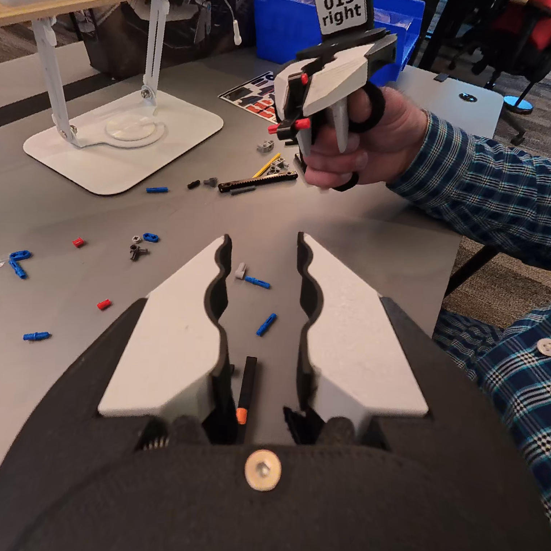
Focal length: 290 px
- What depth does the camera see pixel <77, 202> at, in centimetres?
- 31 centimetres
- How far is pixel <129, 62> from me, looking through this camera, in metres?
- 0.47 metres
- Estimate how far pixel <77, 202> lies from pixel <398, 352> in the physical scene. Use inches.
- 14 inches
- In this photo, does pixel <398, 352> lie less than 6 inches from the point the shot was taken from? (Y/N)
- Y
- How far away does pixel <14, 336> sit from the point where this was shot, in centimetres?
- 22 centimetres
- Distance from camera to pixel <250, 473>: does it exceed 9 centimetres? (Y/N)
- N
